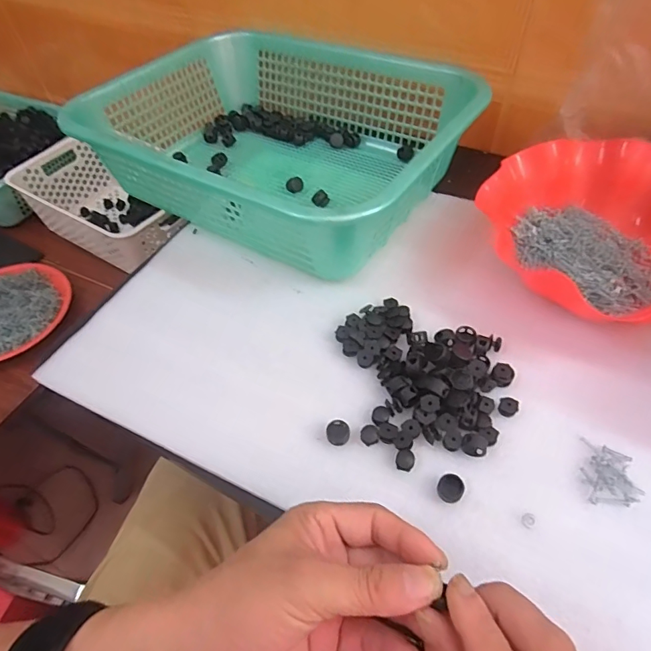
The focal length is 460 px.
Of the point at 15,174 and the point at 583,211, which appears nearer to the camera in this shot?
the point at 583,211

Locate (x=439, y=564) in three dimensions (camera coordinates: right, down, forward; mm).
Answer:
(57, 119, 231)

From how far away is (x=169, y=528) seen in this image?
458 millimetres

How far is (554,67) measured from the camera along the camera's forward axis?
0.469 m

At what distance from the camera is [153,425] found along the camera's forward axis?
0.367 meters

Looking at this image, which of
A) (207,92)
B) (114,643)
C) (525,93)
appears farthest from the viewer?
(207,92)

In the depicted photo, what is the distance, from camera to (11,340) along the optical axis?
0.659m

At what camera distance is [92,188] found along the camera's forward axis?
2.916 feet

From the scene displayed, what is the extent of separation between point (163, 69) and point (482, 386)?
1.720 ft

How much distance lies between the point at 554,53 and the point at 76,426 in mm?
1164

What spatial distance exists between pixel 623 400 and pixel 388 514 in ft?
0.693

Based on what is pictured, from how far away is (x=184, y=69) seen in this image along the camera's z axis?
0.580m

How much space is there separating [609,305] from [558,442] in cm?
13.3

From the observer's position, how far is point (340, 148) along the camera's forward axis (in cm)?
57.9

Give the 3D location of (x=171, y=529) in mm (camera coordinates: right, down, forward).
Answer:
(-153, 202, 457)

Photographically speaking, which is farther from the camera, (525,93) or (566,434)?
(525,93)

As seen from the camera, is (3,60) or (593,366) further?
(3,60)

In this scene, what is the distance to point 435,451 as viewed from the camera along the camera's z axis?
1.097ft

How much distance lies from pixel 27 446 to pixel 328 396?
38.46 inches

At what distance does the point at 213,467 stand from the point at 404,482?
0.141 meters

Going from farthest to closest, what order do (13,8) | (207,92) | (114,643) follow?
(13,8) → (207,92) → (114,643)

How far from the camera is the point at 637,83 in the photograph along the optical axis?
415mm

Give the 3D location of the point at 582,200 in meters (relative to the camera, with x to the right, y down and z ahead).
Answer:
(0.259, -0.126, 0.466)
